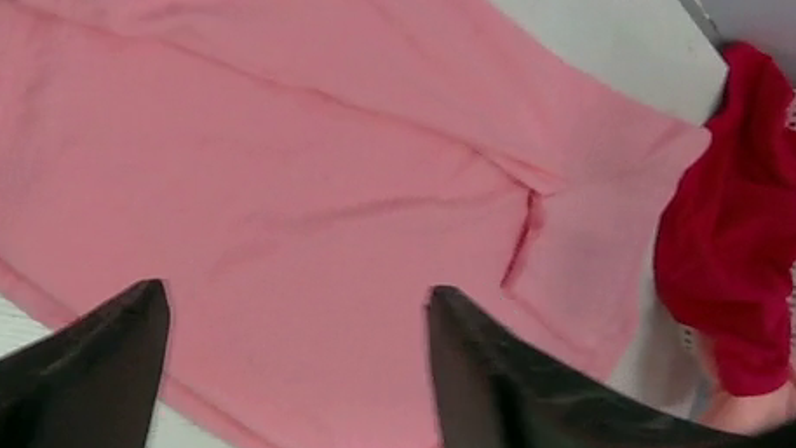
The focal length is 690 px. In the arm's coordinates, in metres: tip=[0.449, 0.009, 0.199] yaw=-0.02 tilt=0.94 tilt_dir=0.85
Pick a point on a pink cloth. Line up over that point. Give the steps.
Pink cloth: at (222, 86)
Spot straight below the gripper: (26, 193)
Error right in the image ~ 0.093 m
Error up in the image ~ 0.042 m
Image right, in the arm's axes = (cos(yaw), sin(yaw)) = (cos(-0.02), sin(-0.02)) = (1.000, -0.020)
Image up, in the arm's axes = (-sin(yaw), cos(yaw)) = (0.020, 1.000)
Move = error right * image right + error up * image up = 0.093 * (1.000, -0.020) + 0.042 * (0.020, 1.000) = (0.094, 0.040) m
Goal = tip + move = (0.449, 0.009) + (0.094, 0.040) = (0.543, 0.049) m
Distance to move = sqrt(0.094**2 + 0.040**2) = 0.102 m
Lined up before moving (within 0.02 m)? 0.102 >= 0.02, so no
